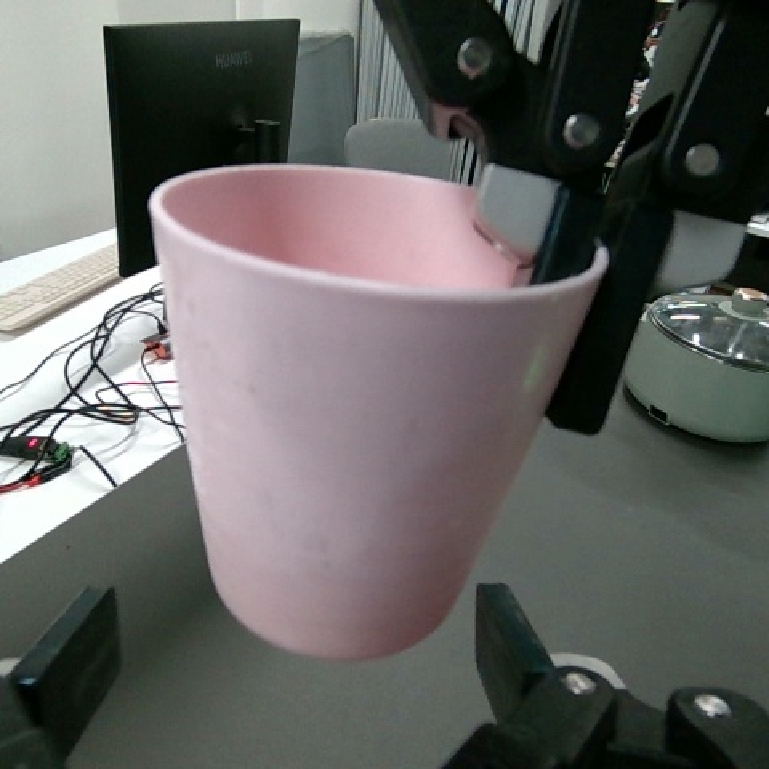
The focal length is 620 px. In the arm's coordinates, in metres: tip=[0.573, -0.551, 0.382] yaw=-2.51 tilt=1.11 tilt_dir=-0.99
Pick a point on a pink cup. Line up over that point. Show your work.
Pink cup: at (370, 372)
Spot straight below the gripper: (299, 626)
Gap right in the picture ~ 0.011 m
Gap up in the picture ~ -0.009 m (as if seen from straight overhead; perspective puts the point's pixel above the landing spot)
Picture right, in the arm's axes = (cos(yaw), sin(yaw)) = (cos(-2.51), sin(-2.51)) = (-0.807, -0.590)
Picture up, in the arm's axes = (-sin(yaw), cos(yaw)) = (0.590, -0.807)
Move = gap right * picture right + gap up * picture up = 0.011 * (-0.807, -0.590) + (-0.009) * (0.590, -0.807) = (-0.014, 0.001) m
New position = tip + move = (0.573, -0.551) + (-0.014, 0.001) = (0.559, -0.550) m
Distance to move = sqrt((-0.014)**2 + 0.001**2) = 0.014 m
Lined up already (within 0.02 m)? 0.014 < 0.02, so yes
